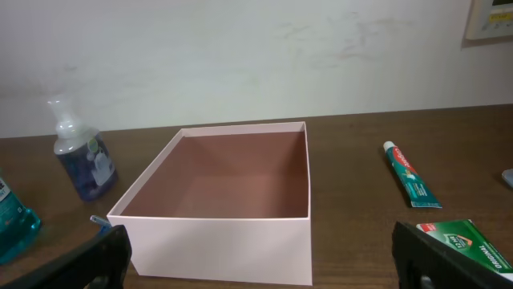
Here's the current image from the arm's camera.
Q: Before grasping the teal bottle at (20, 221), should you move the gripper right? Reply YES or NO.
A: NO
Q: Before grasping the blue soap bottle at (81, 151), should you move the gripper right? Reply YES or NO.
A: NO
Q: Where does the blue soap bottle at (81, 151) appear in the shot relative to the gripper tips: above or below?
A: above
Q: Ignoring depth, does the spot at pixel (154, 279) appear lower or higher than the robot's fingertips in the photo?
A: lower
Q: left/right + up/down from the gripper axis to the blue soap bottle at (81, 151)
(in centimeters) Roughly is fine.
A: left by 27, down by 11
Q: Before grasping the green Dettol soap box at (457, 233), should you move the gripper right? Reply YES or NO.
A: YES
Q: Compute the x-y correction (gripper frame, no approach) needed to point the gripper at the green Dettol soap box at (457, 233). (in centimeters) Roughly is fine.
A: right by 20, down by 12
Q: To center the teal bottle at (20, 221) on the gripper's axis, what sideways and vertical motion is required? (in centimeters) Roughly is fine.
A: left by 32, down by 17
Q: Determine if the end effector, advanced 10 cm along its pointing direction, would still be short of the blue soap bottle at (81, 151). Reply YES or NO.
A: YES
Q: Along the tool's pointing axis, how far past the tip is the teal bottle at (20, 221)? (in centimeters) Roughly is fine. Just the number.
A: 20
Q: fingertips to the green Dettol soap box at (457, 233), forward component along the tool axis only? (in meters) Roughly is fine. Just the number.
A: 0.12
